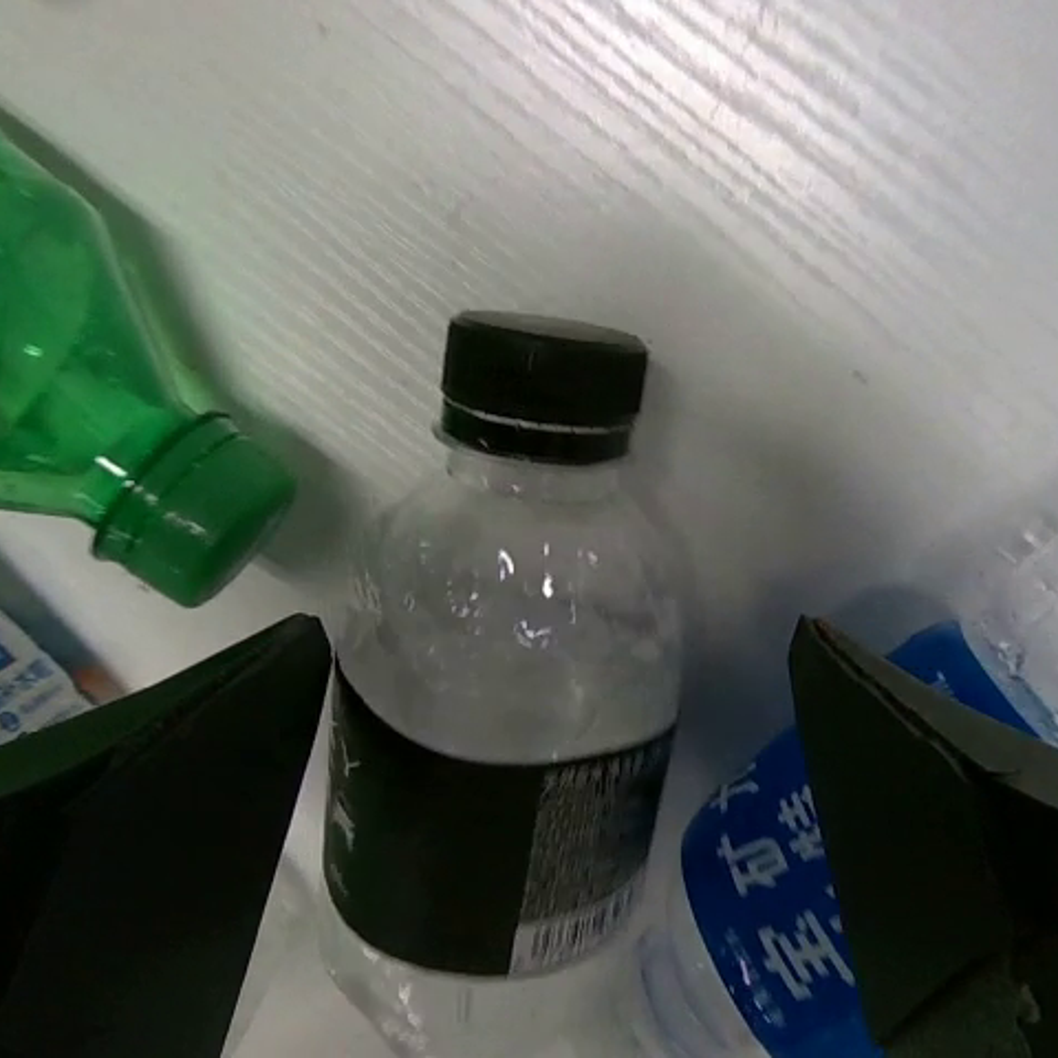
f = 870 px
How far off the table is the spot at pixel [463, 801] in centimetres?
6.1 cm
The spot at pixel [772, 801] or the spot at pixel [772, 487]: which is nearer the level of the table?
The spot at pixel [772, 487]
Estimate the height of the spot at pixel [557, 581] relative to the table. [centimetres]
4.5 cm
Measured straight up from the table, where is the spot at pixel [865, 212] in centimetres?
0.0 cm
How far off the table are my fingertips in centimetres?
3.4 cm
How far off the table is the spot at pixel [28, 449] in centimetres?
4.3 cm
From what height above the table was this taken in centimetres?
16.8 cm
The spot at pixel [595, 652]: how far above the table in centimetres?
4.7 cm
